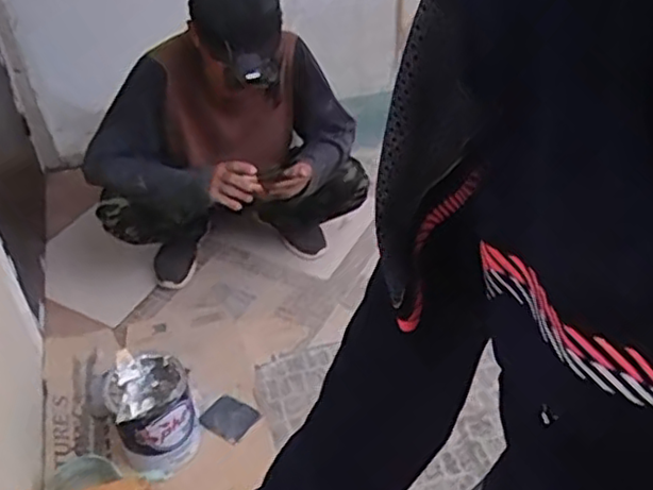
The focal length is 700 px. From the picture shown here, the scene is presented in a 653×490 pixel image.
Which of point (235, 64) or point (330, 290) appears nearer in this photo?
point (235, 64)

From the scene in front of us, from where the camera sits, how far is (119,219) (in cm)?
154.7

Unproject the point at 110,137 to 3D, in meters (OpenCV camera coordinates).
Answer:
(-0.466, -0.231, 1.499)

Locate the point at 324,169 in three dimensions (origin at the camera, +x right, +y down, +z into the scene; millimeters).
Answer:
(-4, -167, 1544)

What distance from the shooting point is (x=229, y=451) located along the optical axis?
1.47 m

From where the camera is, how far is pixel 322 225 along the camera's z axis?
1.95 metres

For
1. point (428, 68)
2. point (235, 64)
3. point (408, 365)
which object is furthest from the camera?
point (235, 64)

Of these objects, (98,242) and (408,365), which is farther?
(98,242)

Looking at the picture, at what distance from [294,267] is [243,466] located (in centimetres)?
60.9

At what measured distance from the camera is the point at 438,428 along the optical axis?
50.6 centimetres

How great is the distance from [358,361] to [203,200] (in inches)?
47.01

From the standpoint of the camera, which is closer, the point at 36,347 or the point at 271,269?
the point at 36,347

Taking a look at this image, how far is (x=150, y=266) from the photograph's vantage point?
1.90 metres

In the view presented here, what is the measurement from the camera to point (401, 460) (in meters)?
0.51

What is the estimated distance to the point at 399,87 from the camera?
0.34m

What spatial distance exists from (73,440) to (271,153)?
0.78m

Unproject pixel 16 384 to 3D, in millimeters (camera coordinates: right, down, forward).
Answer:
(-684, 307, 1538)

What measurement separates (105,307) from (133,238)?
0.27 metres

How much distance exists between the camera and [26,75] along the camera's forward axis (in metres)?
2.05

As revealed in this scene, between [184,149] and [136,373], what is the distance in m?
0.52

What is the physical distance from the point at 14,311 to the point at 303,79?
2.733 feet

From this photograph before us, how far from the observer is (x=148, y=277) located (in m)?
1.88

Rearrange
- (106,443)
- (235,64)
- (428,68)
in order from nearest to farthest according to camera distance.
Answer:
(428,68) → (235,64) → (106,443)
